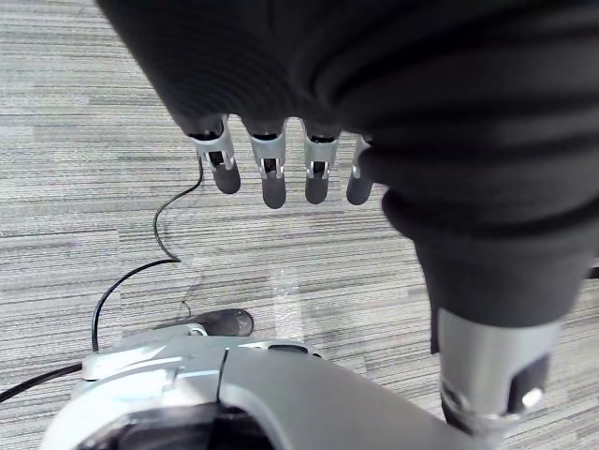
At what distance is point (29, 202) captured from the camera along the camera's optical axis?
0.514 meters

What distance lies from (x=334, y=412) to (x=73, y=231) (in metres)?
0.624

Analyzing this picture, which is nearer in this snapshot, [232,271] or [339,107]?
[339,107]

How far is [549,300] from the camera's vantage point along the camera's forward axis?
0.208ft

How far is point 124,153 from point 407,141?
0.649 m

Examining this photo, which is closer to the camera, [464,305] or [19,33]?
[464,305]

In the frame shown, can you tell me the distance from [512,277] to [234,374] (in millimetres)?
104

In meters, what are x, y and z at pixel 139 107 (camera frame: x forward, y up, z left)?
(0.580, 0.259, 0.344)

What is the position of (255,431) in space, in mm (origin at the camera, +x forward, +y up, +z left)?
(114, -79, 21)

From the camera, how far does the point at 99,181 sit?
0.547 m

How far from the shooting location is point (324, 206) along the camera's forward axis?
656 millimetres

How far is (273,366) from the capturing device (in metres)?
0.119

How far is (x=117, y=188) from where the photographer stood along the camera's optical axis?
0.553 metres

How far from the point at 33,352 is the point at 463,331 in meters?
0.693

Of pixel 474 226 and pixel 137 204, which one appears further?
pixel 137 204

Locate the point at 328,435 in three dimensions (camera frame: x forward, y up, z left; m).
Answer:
(0.086, -0.062, -0.006)

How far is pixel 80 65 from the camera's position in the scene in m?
0.561

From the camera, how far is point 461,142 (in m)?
0.054

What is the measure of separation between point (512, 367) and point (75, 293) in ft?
2.151

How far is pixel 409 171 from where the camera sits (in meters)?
0.063

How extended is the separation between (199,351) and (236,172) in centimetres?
9.4
